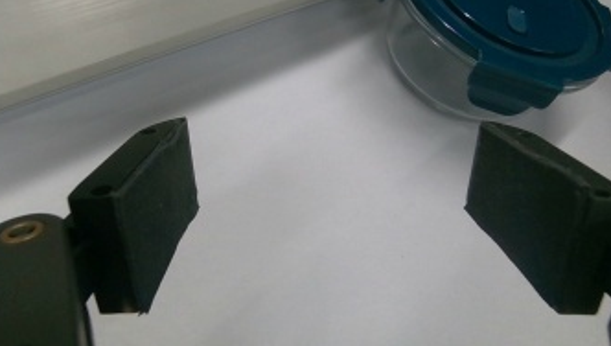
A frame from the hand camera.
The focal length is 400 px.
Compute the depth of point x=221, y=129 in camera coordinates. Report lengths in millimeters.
232 millimeters.
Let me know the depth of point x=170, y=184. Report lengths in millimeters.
92 millimeters.
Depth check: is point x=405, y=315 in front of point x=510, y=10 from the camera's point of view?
Yes.
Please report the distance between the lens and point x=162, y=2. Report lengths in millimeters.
250 millimeters.
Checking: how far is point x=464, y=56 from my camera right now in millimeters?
218 millimeters.
